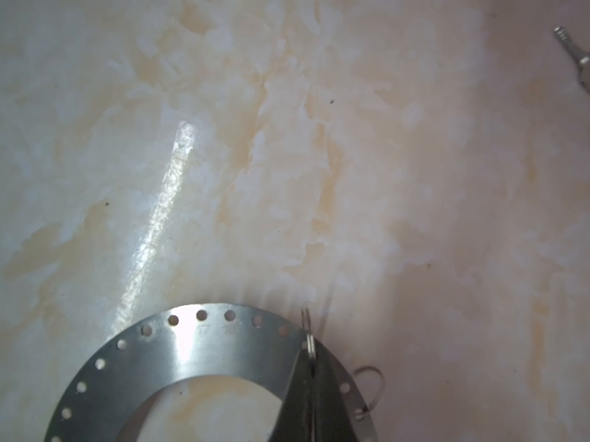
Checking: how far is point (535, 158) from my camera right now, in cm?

about 15.0cm

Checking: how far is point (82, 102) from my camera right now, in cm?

about 13.2cm

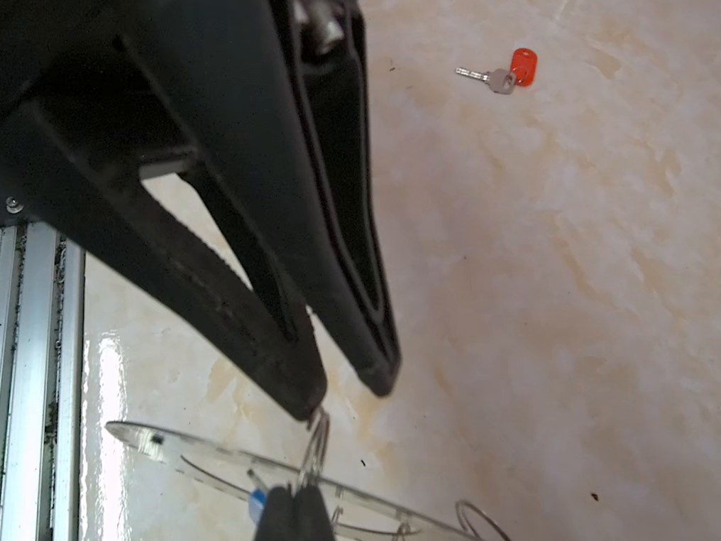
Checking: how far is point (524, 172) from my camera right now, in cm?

about 41.3cm

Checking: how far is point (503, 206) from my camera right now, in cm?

about 39.5cm

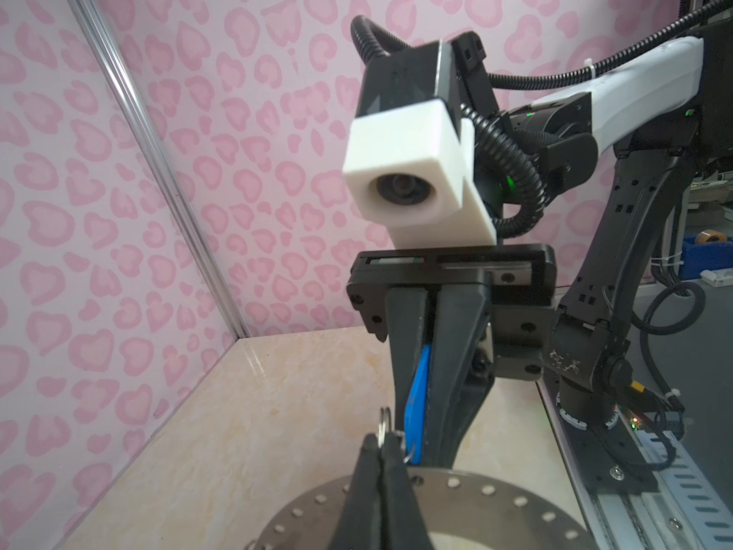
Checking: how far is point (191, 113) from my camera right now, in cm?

about 68.6cm

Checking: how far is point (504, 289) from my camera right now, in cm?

about 14.8cm

